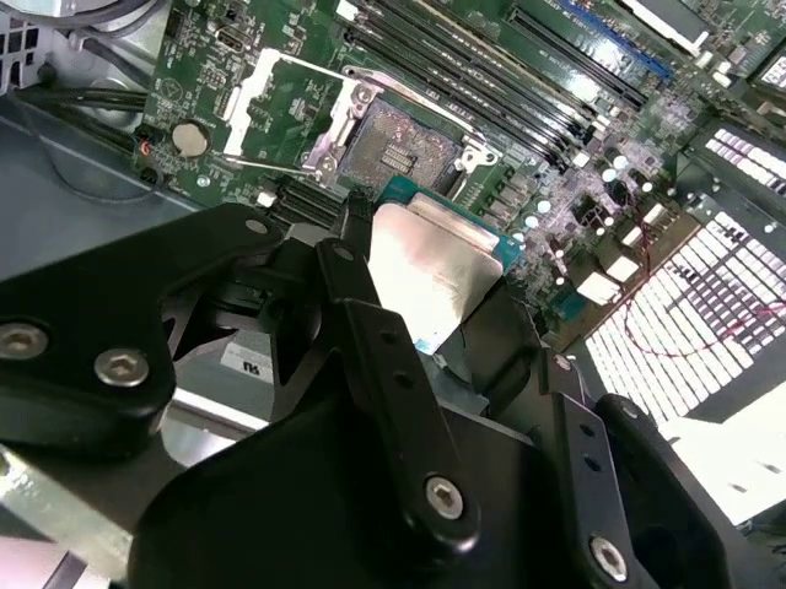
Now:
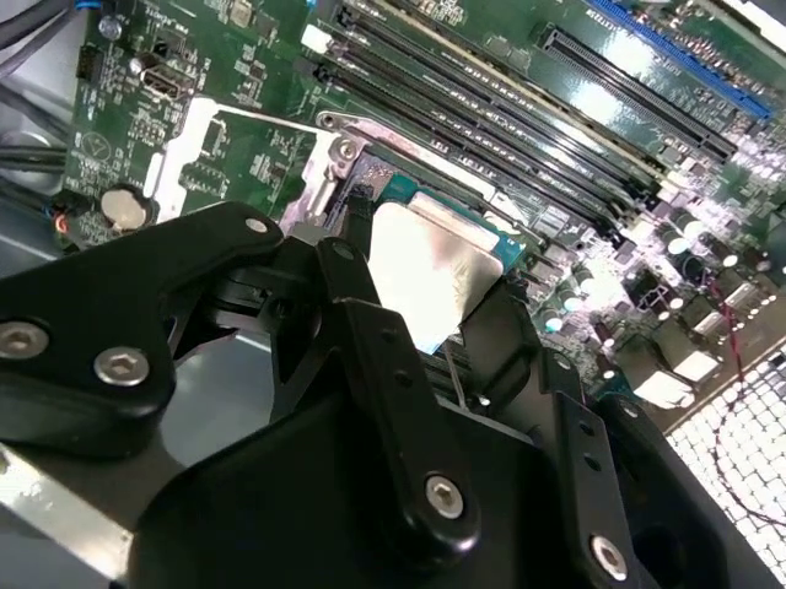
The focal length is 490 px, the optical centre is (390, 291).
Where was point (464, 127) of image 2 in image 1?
[451, 80]
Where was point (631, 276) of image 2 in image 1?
[577, 202]
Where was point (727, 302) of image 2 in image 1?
[645, 220]
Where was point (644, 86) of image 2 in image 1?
[579, 51]
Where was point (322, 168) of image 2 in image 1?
[345, 109]
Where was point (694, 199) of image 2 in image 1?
[621, 140]
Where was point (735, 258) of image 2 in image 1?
[650, 185]
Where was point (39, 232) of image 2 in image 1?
[117, 159]
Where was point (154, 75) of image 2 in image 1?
[225, 33]
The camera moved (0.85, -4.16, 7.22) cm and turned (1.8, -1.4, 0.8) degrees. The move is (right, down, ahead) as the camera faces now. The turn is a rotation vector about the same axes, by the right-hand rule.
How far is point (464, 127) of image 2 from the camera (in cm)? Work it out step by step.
In image 1: (451, 80)
Lens distortion: small
With the camera's turn undone = (451, 80) rotated by (-1.8, 1.4, -0.8) degrees = (460, 96)
Disparity in y = 96 − 127 = -31 px
Pixels from centre = 96 − 291 = -195 px
Depth = (focal length × move down − pixels from centre × move ahead) / disparity = (490 × (-4.16) − (-195) × 7.22) / (-31) = (-2038.4 − (-1407.9)) / (-31) = -630.5 / (-31) = 20.3 cm
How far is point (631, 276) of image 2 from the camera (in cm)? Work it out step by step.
In image 1: (577, 202)
Lens distortion: small
With the camera's turn undone = (577, 202) rotated by (-1.8, 1.4, -0.8) degrees = (589, 214)
Disparity in y = 214 − 276 = -62 px
Pixels from centre = 214 − 291 = -77 px
Depth = (focal length × move down − pixels from centre × move ahead) / disparity = (490 × (-4.16) − (-77) × 7.22) / (-62) = (-2038.4 − (-555.94)) / (-62) = -1482.46 / (-62) = 23.9 cm
